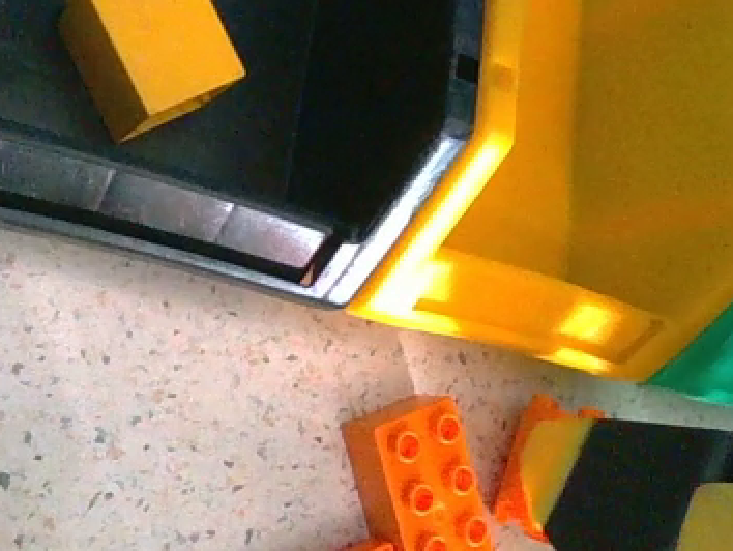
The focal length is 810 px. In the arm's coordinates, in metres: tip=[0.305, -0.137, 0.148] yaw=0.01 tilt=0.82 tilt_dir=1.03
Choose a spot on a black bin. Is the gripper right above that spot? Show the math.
Black bin: pixel (226, 224)
Where the gripper would land: (25, 447)
Gap right in the image ~ 0.039 m
Gap up in the image ~ 0.057 m
Image right, in the arm's axes = (cos(yaw), sin(yaw)) = (cos(0.01), sin(0.01)) = (1.000, 0.010)
Image up, in the arm's axes = (-sin(yaw), cos(yaw)) = (-0.010, 1.000)
Move = gap right * image right + gap up * image up = 0.039 * (1.000, 0.010) + 0.057 * (-0.010, 1.000) = (0.038, 0.057) m
Target = tip + move = (0.305, -0.137) + (0.038, 0.057) = (0.343, -0.080) m
Distance to move = sqrt(0.038**2 + 0.057**2) = 0.069 m
Lined up (within 0.02 m)? 0.069 >= 0.02, so no
